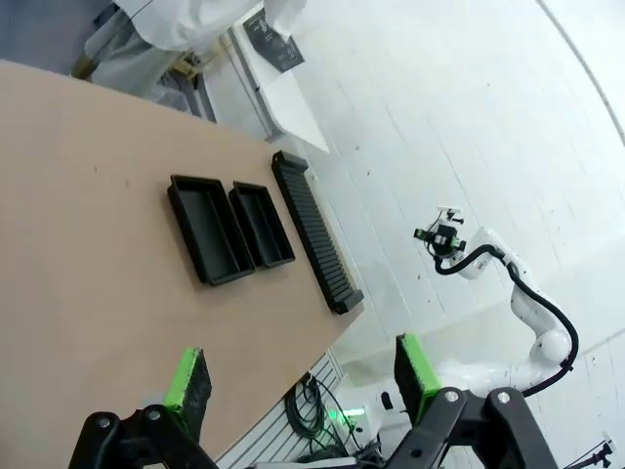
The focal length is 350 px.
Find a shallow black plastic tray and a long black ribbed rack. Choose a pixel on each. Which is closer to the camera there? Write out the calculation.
Shallow black plastic tray: pixel (211, 232), depth ≈ 60.8 cm
Long black ribbed rack: pixel (289, 168), depth ≈ 101.6 cm
Comparison: 60.8 < 101.6
Closer: shallow black plastic tray
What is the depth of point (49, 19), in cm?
133.3
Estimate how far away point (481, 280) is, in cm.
184.5
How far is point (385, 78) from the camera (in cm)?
203.1
